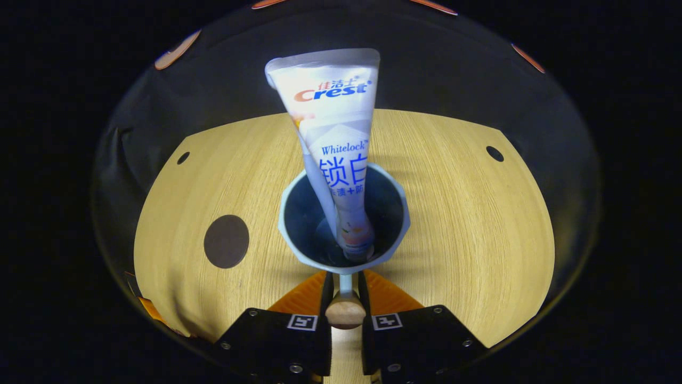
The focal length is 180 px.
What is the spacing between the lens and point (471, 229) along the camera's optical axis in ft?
0.61

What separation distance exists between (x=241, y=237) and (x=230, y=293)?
9.5 centimetres

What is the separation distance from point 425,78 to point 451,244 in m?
0.34

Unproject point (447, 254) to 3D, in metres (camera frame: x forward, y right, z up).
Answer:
(0.171, 0.131, -0.081)

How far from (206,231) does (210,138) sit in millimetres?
345

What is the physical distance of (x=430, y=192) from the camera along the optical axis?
8.78 inches

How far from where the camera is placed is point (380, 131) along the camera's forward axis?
309 mm

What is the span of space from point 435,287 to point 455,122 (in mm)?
420

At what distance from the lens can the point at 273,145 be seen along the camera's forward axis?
303mm

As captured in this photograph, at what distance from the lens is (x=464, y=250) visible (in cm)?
17.0

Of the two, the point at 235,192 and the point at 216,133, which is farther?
the point at 216,133

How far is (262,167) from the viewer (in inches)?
10.65

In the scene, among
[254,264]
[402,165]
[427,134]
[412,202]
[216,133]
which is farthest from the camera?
[216,133]

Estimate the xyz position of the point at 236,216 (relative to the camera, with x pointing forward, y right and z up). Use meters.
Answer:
(0.220, -0.159, -0.034)

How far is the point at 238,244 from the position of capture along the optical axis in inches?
7.72

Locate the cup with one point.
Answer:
(394, 224)

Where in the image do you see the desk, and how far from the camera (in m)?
(453, 213), 0.201 m

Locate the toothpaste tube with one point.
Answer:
(333, 154)

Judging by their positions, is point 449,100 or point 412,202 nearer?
point 412,202

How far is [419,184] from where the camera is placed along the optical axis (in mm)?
232
